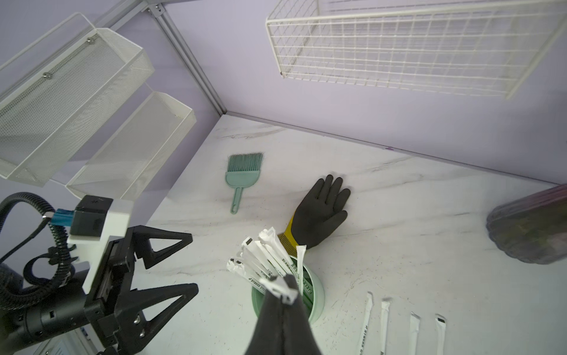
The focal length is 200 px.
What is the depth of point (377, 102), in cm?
47.3
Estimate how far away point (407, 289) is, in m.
0.392
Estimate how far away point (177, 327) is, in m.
0.475
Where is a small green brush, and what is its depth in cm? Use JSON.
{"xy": [243, 172], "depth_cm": 63.5}
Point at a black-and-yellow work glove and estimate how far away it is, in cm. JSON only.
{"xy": [319, 215], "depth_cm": 49.0}
